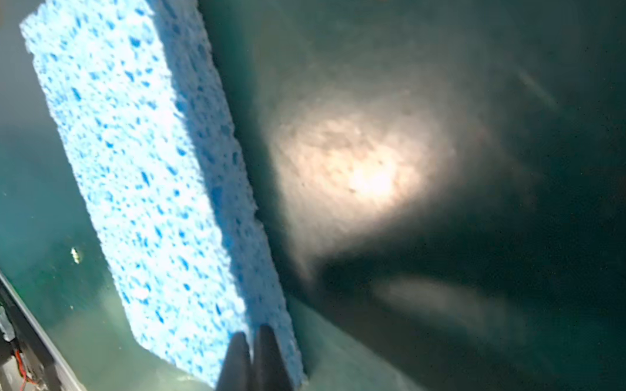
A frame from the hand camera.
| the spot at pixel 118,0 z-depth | 3.1 in |
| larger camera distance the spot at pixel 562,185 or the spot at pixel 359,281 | the spot at pixel 359,281 |
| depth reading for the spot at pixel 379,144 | 3.0 in |
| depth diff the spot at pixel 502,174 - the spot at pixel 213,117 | -0.9 in |
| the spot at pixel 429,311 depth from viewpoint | 3.5 in |
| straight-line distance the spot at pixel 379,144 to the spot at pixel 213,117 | 1.5 in |
